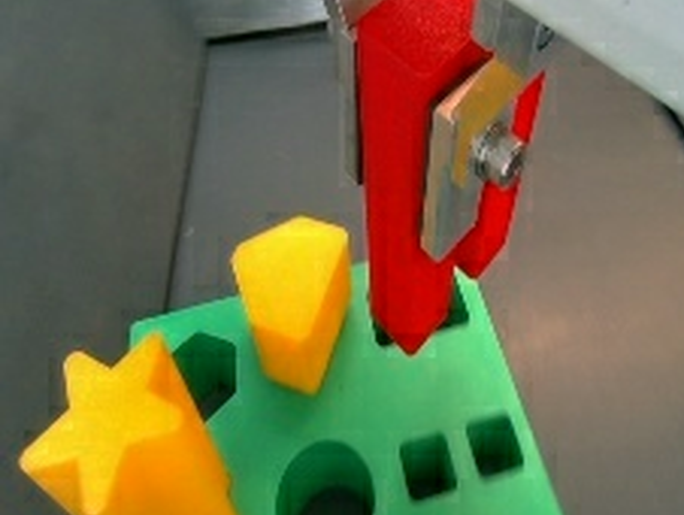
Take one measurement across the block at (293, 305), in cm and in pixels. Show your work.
True size ~ 5.9 cm
Opposite edges: (246, 305), (346, 305)
Size in pixels = 346 - 246 = 100 px
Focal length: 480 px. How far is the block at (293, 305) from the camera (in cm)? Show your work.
Depth = focal length * true size / size in pixels = 480 * 5.9 / 100 = 28.3 cm
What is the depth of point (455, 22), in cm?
11.7
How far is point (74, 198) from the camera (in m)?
0.350
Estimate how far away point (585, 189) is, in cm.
43.9
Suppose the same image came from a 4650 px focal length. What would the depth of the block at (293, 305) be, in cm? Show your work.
Depth = focal length * true size / size in pixels = 4650 * 5.9 / 100 = 274.4 cm
